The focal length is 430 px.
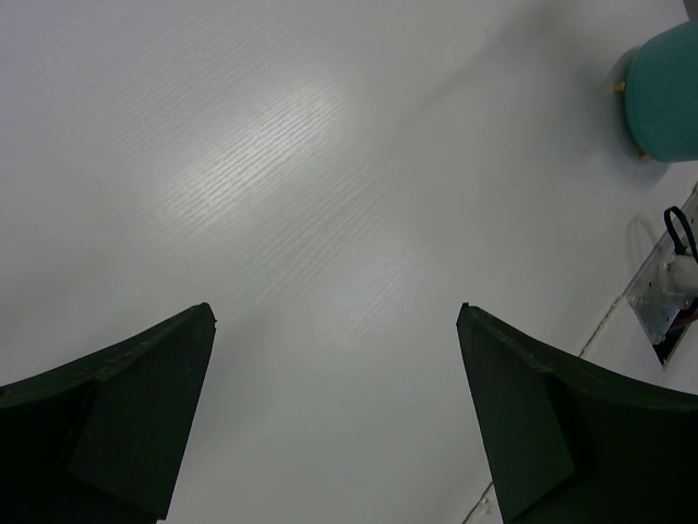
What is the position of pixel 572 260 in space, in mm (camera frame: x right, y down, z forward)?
(236, -2, 459)

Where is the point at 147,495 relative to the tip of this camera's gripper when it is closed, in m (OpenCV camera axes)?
(-0.044, 0.038, -0.046)

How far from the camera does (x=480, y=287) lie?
0.40 metres

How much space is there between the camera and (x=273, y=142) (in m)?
0.31

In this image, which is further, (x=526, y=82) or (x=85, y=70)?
(x=526, y=82)

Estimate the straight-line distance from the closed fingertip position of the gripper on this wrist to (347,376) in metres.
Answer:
0.20

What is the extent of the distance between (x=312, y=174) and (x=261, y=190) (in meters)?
0.04

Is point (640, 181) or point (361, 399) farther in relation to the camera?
point (640, 181)

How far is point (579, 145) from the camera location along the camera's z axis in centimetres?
46.0

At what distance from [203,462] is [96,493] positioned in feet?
0.77

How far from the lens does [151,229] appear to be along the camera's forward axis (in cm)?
27.4

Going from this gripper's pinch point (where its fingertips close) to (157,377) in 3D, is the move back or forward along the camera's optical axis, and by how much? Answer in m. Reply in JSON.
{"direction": "back", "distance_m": 0.040}

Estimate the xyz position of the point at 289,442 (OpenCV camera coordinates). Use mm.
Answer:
(-48, 135, 320)

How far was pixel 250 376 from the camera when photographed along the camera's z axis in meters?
0.30

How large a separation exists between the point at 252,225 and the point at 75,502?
0.24 metres

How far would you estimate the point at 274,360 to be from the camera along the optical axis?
313 mm

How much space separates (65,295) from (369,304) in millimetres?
208

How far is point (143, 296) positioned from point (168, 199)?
0.07 m

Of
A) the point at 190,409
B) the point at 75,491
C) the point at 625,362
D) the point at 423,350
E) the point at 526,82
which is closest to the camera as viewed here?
the point at 75,491

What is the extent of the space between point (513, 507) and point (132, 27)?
0.32 m

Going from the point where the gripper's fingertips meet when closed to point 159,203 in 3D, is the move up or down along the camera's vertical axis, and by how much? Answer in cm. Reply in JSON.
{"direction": "up", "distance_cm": 5.7}

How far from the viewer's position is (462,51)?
38.4 centimetres

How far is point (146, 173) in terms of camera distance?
27.2 centimetres

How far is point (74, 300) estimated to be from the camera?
0.840ft

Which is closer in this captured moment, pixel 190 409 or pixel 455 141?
pixel 190 409

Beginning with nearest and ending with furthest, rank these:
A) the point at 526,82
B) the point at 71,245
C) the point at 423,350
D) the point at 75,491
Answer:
the point at 75,491
the point at 71,245
the point at 423,350
the point at 526,82

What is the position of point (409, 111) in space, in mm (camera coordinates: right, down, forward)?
(48, -127, 360)
